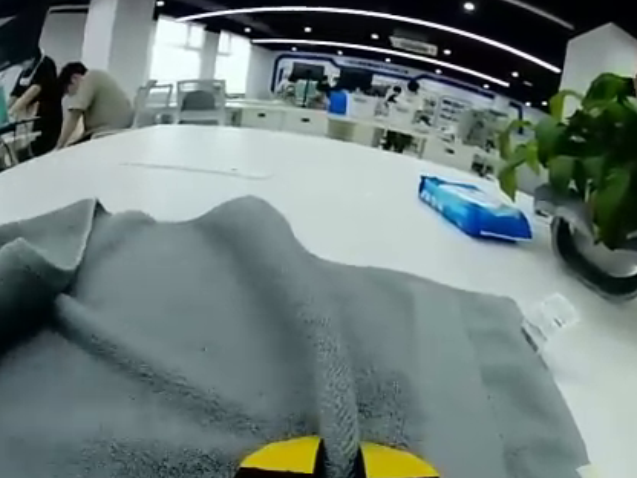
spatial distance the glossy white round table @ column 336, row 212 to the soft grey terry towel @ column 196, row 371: 26.4 centimetres
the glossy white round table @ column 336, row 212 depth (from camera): 36.1 centimetres
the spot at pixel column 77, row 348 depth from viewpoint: 12.2 centimetres
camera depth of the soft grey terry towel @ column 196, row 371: 12.2 centimetres
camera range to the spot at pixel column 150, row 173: 44.3 centimetres
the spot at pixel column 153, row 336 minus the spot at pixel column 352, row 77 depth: -470.1 centimetres
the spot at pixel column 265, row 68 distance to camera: 610.3 centimetres
